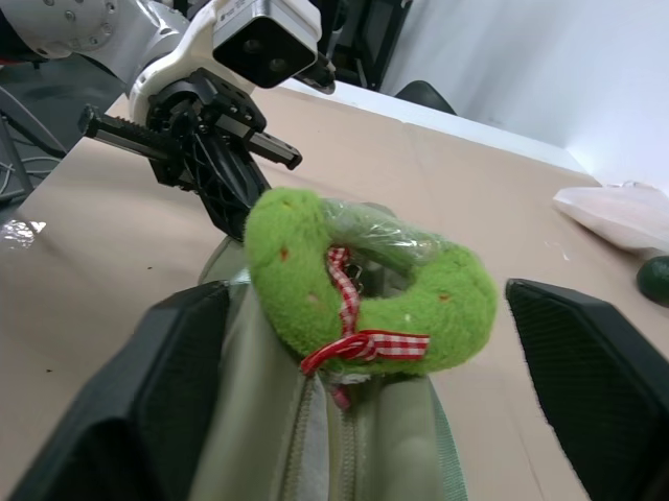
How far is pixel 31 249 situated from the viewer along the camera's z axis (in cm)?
27.9

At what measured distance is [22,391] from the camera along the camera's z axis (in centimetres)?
21.3

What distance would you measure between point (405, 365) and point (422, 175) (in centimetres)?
47.6

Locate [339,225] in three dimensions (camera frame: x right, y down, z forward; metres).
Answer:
(0.002, -0.006, 0.103)

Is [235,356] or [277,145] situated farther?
[277,145]

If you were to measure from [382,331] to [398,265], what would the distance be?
1.7cm

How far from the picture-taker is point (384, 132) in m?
0.617

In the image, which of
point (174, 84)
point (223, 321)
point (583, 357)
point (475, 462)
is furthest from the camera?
point (475, 462)

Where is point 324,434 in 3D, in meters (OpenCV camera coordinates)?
(-0.001, 0.044, 0.100)

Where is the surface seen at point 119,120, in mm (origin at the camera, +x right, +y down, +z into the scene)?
(-93, -58, 180)

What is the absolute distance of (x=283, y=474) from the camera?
0.298 feet

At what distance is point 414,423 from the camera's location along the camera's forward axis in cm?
9.5

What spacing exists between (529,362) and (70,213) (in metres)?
0.333

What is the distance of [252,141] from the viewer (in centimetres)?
22.4

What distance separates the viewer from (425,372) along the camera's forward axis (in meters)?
0.101

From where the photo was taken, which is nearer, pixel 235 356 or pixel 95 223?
pixel 235 356

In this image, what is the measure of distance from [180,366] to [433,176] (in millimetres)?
526

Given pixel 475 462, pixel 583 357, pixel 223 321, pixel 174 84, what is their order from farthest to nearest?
pixel 475 462, pixel 174 84, pixel 223 321, pixel 583 357

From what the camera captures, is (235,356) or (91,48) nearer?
(235,356)

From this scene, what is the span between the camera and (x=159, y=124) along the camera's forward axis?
207mm

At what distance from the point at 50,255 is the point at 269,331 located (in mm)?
254

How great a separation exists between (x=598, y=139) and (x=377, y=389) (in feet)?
2.779

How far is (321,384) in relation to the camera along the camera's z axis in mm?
104
